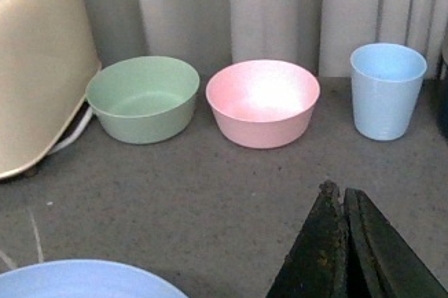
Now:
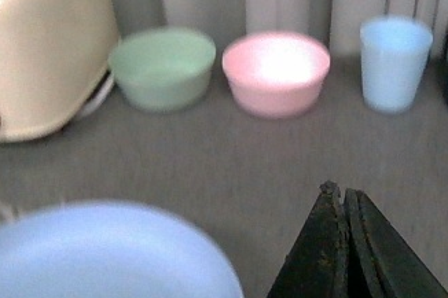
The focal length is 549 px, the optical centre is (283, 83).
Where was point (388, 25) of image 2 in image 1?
[379, 51]
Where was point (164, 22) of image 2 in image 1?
[145, 47]
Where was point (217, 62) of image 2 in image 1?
[201, 91]
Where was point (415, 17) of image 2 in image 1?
[408, 38]
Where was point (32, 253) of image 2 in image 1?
out of view
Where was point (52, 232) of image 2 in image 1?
[22, 290]
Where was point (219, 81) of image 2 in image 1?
[203, 111]
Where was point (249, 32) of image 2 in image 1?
[235, 58]
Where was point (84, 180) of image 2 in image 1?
[59, 224]
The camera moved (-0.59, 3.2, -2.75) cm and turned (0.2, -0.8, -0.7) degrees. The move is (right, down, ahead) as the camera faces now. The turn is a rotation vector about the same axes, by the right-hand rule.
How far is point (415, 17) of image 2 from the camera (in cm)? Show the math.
In image 1: (408, 38)
Lens distortion: small
Corrected for the turn = (408, 38) rotated by (-0.2, 0.8, 0.7) degrees = (417, 41)
Disparity in y = 41 − 17 = 24 px
Pixels from centre = 41 − 83 = -42 px
Depth = (focal length × move down − pixels from centre × move ahead) / disparity = (549 × 3.2 − (-42) × (-2.75)) / 24 = (1756.8 − 115.5) / 24 = 1641.3 / 24 = 68.4 cm
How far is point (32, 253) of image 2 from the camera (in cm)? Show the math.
In image 1: out of view, so can't triangulate
Estimated depth ≈ 40.6 cm
